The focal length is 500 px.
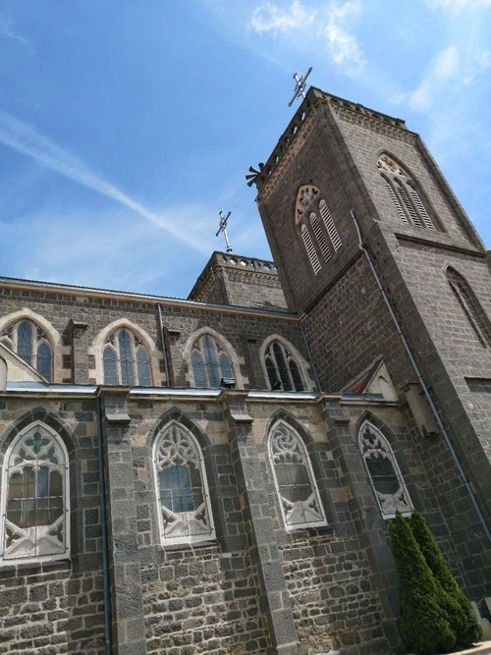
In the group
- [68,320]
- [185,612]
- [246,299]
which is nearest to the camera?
[185,612]

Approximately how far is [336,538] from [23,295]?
10913mm

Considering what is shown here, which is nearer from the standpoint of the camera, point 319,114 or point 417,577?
point 417,577

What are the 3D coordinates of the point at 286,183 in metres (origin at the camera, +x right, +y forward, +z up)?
(1.81, 22.25, 6.41)

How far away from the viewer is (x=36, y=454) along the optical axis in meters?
9.05

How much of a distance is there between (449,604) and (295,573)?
290 cm

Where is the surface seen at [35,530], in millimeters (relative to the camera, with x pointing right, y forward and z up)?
(-3520, 8406, -3413)

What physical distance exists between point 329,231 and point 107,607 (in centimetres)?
1487

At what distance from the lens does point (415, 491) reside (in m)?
12.5

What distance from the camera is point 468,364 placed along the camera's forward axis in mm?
13828

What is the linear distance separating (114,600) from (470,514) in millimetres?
8316

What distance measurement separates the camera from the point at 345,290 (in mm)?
17422

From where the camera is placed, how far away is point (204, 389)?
1114 centimetres

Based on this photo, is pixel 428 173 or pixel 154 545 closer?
pixel 154 545

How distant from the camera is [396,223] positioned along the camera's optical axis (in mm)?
17078

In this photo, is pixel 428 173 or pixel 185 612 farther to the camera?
pixel 428 173

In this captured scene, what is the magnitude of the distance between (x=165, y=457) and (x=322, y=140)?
14.7 meters

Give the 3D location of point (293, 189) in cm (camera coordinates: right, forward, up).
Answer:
(206, 2170, 600)

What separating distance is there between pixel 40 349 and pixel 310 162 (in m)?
12.9

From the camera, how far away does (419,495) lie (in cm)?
1252

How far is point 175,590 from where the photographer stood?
870 cm

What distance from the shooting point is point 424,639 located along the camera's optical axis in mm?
9070

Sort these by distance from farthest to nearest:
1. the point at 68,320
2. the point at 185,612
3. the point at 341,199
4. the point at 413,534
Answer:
the point at 341,199 → the point at 68,320 → the point at 413,534 → the point at 185,612
